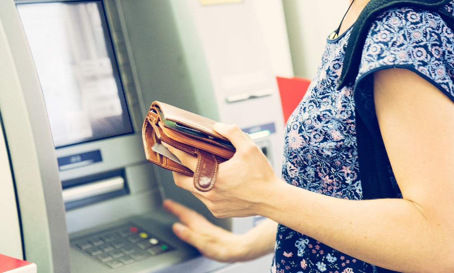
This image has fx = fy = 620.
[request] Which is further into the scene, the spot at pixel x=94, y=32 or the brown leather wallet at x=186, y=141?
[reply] spot at pixel x=94, y=32
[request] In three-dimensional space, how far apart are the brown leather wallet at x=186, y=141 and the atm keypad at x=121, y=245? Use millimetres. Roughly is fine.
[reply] 438
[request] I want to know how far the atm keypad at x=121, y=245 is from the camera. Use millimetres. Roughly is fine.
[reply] 1166
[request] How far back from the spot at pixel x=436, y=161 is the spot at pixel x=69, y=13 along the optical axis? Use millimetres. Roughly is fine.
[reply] 530
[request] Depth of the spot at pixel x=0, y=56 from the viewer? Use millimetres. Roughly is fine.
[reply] 978
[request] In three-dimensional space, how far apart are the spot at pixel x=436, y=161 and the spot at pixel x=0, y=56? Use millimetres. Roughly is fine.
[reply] 670
